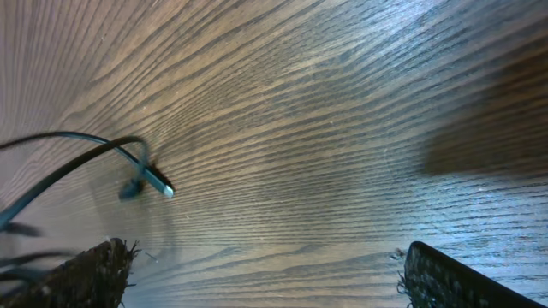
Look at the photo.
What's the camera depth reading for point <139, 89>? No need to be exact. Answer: It's roughly 20 cm from the lens.
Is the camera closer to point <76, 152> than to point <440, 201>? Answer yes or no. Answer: no
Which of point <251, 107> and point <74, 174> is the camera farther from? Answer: Point <74, 174> is further.
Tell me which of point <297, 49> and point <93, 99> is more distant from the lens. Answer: Point <93, 99> is deeper.
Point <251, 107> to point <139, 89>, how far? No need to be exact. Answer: Around 10 cm, point to point.
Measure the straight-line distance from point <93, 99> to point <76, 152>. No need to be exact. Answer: Roughly 10 cm in a straight line.
